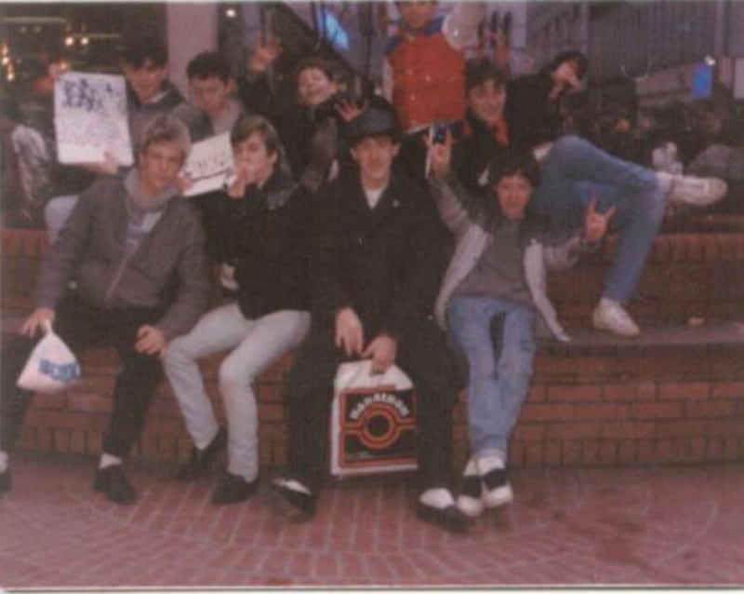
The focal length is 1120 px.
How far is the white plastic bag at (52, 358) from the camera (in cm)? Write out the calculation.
Opposite edges: (51, 325), (18, 387)
Actual size ≈ 27.6 cm
Size in pixels = √((51 - 18)² + (387 - 325)²) = 70 px
Depth = focal length × actual size / size in pixels = 1120 × 27.6 / 70 = 441.6 cm
